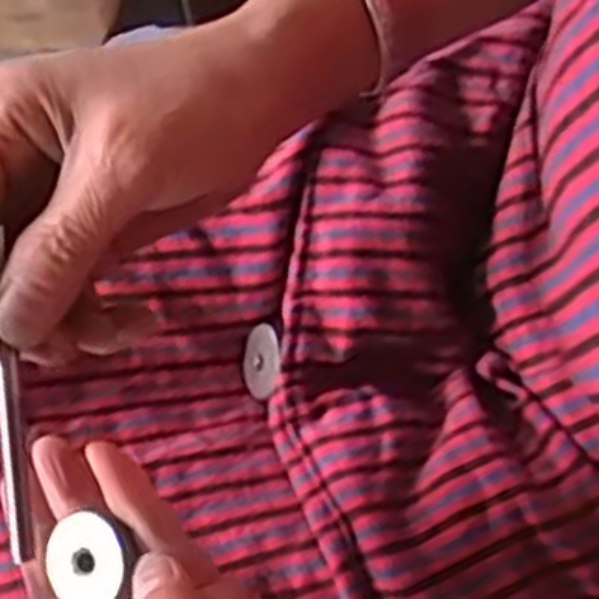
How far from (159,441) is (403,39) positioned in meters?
0.176

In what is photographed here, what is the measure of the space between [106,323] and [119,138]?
5.6 cm

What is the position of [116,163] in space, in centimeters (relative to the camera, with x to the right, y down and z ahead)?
(-4.9, -3.6, 29.0)

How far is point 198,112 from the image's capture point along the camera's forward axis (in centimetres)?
30.5

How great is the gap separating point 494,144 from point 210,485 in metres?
0.182

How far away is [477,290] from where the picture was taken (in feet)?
1.461

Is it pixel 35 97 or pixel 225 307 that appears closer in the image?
pixel 35 97

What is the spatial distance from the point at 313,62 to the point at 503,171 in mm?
135

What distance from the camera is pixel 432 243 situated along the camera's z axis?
43.0 cm

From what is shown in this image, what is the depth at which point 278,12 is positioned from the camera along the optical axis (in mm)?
334

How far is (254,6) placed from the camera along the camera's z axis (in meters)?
0.336

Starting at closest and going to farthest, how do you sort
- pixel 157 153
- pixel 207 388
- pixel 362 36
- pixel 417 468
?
pixel 157 153
pixel 362 36
pixel 417 468
pixel 207 388

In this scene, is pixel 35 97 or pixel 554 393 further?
pixel 554 393

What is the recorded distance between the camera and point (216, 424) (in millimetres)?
432

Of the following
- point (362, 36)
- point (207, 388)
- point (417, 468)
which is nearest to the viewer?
point (362, 36)

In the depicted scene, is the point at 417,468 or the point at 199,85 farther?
the point at 417,468

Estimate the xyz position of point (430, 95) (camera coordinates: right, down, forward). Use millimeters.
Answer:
(54, -83, 449)

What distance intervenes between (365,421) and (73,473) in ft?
0.405

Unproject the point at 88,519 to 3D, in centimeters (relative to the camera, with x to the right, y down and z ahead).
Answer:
(-6.3, 6.6, 31.8)

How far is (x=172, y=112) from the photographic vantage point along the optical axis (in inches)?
11.75

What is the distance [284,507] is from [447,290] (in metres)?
0.109

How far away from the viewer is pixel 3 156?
0.974ft

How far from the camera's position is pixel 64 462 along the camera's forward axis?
0.335 metres
